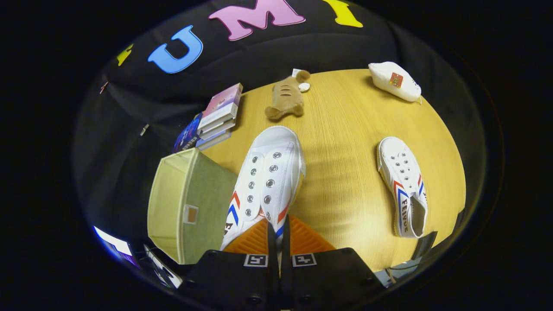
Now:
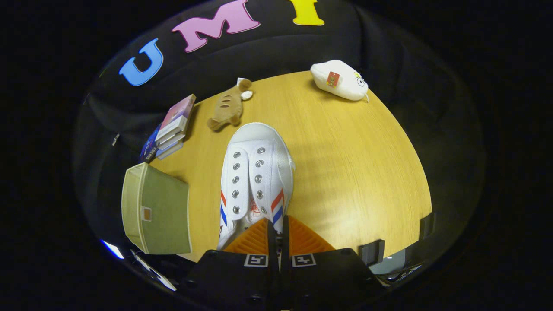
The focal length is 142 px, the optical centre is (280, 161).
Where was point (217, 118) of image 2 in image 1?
[278, 106]
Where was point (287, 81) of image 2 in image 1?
[341, 77]
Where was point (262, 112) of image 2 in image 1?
[325, 105]
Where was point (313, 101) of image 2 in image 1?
[375, 99]
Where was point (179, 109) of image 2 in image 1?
[225, 97]
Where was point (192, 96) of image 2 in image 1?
[240, 85]
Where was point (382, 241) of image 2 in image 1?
[434, 233]
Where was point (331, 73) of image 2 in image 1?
[394, 74]
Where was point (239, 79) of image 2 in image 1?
[295, 70]
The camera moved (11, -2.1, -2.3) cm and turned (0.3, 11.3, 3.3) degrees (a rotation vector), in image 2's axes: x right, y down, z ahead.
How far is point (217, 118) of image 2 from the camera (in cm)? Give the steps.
In image 1: (278, 106)
Lens distortion: too large to triangulate
Depth: about 40.7 cm
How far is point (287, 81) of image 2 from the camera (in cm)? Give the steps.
In image 1: (341, 77)
Lens distortion: too large to triangulate
Depth: about 51.2 cm
